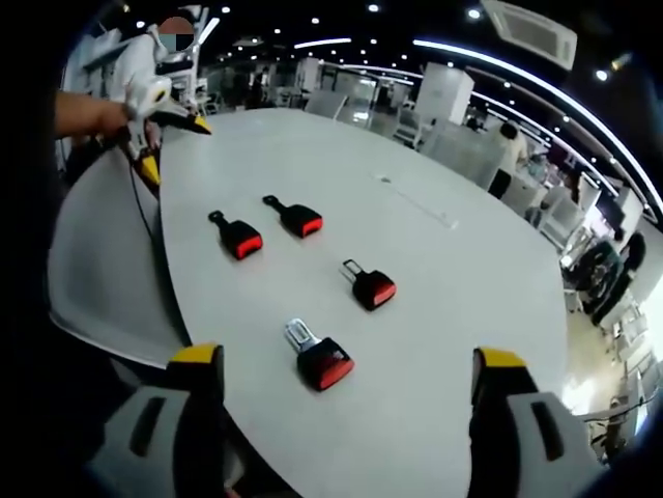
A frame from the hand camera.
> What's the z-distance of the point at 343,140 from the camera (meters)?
0.931
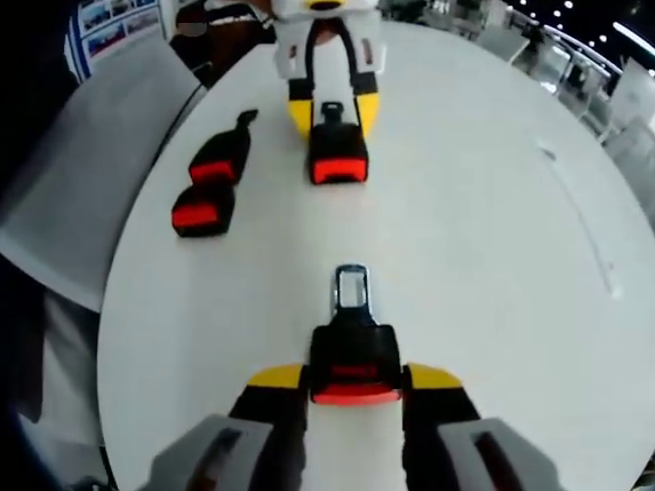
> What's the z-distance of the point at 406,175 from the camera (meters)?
0.217
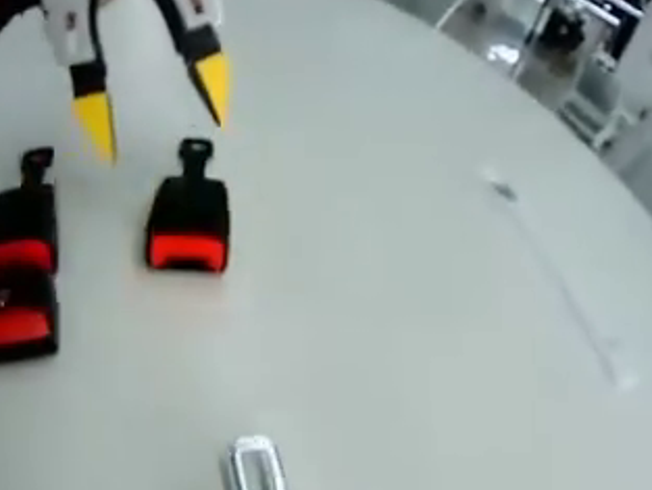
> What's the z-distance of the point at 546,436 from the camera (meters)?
0.264
